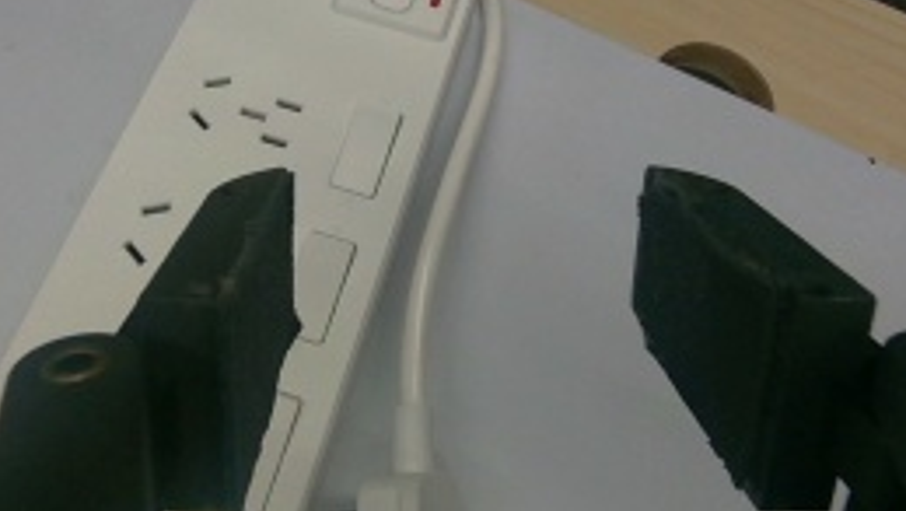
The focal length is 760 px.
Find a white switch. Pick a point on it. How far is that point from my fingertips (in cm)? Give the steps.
Where the fingertips would meet: at (457, 225), depth ≈ 11.2 cm
White switch: at (323, 260), depth ≈ 20.8 cm
Ahead = object depth − fingertip depth = 20.8 − 11.2 = 9.6 cm
Right of the fingertips ≈ -2.9 cm
Down from the fingertips ≈ 1.5 cm
Distance = √(ahead² + right² + down²) = √(9.6² + (-2.9)² + 1.5²) = 10.1 cm
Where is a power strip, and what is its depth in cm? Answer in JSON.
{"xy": [309, 61], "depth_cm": 23.6}
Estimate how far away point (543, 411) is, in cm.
21.8
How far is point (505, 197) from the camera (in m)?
0.25
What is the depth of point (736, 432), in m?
0.08
